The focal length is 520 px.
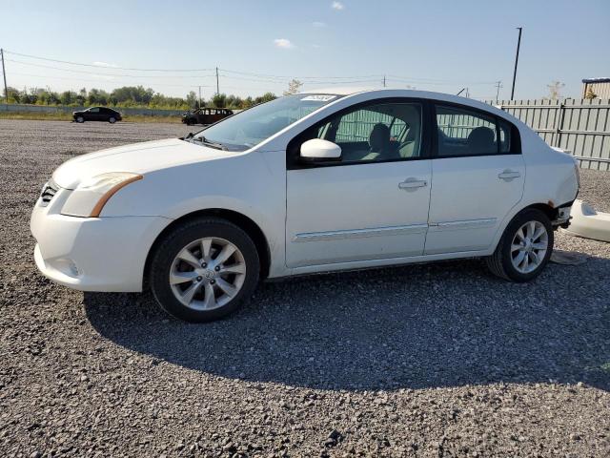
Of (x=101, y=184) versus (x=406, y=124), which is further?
(x=406, y=124)

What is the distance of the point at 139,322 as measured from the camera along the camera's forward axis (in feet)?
12.3

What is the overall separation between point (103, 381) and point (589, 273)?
476 cm

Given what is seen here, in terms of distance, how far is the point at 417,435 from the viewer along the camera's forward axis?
8.54 feet

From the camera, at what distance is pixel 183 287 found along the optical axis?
12.3ft

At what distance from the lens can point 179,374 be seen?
311 centimetres

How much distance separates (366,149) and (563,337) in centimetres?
207

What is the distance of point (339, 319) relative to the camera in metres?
3.95

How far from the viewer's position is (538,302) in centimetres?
451

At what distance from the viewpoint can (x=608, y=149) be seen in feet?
46.2

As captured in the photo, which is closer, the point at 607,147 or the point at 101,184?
the point at 101,184

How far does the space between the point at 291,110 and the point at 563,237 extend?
4488 mm

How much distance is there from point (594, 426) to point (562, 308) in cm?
182

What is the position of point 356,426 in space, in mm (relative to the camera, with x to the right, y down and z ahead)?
(267, 1018, 2652)

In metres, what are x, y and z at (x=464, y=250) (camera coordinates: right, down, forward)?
(1.45, 0.19, 4.67)

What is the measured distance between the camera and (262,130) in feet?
13.8

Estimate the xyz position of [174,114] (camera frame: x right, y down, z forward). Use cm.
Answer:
(-1588, -1402, 6294)

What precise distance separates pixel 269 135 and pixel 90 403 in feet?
7.46

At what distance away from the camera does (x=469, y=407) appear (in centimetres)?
288

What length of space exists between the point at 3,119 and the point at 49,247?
4378 cm

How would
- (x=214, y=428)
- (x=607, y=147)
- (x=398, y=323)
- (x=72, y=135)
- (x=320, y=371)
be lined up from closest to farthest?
(x=214, y=428) → (x=320, y=371) → (x=398, y=323) → (x=607, y=147) → (x=72, y=135)

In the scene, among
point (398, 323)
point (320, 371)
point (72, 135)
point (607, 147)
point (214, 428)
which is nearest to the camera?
point (214, 428)

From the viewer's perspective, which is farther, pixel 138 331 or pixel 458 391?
pixel 138 331
